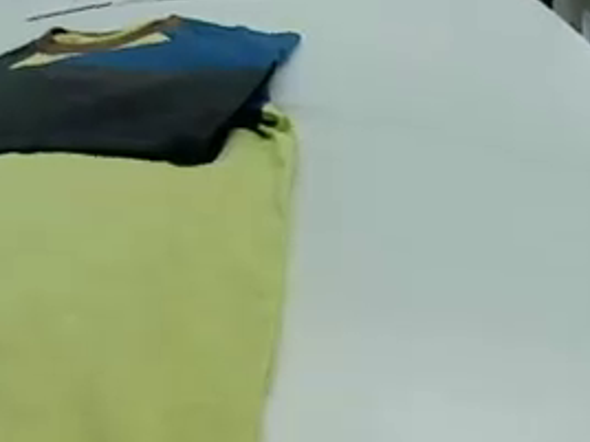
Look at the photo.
Question: How far does the white table seen at (503, 317) sit from point (223, 139)?
(a) 0.054 m
(b) 0.092 m
(c) 0.032 m
(d) 0.156 m
Answer: (d) 0.156 m

Question: Work out how far the white table seen at (503, 317) is from the camera's viewpoint.
(a) 0.167 m
(b) 0.103 m
Answer: (a) 0.167 m

Question: Ranking point (64, 374) and point (16, 150) by distance from the camera, which comes out farther?
(a) point (64, 374)
(b) point (16, 150)
Answer: (b) point (16, 150)

Question: What is the depth separation between point (258, 348) and point (223, 139), the farther of the two?
(a) 0.092 m
(b) 0.169 m
Answer: (a) 0.092 m

Question: How much distance separates the camera from point (194, 177)?
(a) 0.044 m
(b) 0.098 m
(c) 0.215 m
Answer: (c) 0.215 m

Question: Which of these two is further from the camera: point (47, 196), point (205, 324)?
(a) point (205, 324)
(b) point (47, 196)
Answer: (b) point (47, 196)

